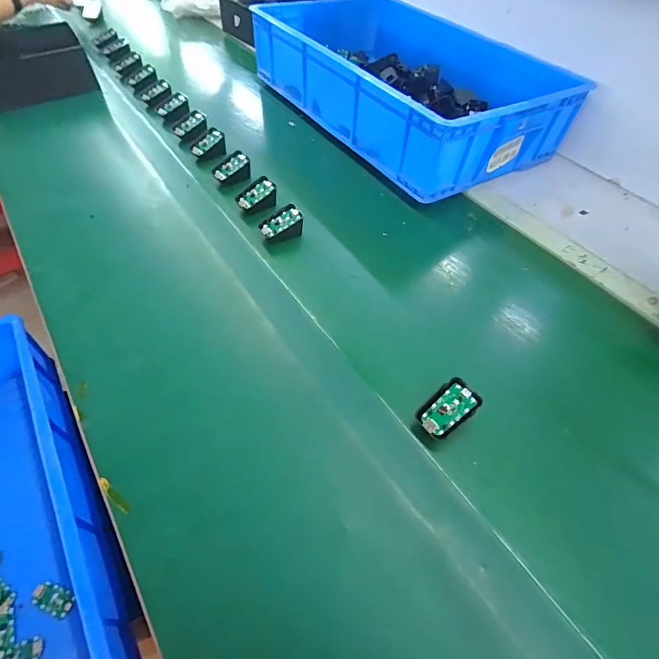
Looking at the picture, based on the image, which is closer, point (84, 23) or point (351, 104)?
point (351, 104)

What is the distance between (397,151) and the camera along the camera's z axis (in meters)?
0.692

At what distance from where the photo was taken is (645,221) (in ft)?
2.384

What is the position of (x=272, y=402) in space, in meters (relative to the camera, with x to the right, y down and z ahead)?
(-0.069, 0.089, 0.480)

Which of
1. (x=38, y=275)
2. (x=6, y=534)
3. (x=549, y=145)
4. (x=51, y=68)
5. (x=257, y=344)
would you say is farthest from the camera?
(x=51, y=68)

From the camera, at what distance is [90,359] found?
1.607ft

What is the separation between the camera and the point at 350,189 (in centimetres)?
76.7

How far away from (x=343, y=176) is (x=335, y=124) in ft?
0.383

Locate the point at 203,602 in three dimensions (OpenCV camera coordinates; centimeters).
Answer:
(-11.3, 24.5, 35.5)

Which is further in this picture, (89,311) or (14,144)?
(14,144)

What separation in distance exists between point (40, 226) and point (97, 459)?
1.433ft

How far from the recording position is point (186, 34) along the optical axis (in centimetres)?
135.0

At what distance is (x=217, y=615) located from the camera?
35.1cm

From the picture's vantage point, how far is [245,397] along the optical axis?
482 millimetres

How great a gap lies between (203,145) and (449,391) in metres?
0.647

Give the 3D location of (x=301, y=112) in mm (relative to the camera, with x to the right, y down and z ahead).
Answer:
(-62, -486, 885)

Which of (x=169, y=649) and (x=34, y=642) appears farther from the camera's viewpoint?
(x=34, y=642)

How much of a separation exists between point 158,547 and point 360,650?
20.3cm

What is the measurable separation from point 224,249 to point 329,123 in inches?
15.90

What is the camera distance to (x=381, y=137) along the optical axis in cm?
71.3

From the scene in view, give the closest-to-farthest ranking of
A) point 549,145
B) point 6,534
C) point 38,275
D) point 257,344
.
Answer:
point 257,344, point 38,275, point 6,534, point 549,145

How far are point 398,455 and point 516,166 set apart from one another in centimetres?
65.3

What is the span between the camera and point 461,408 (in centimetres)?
43.2
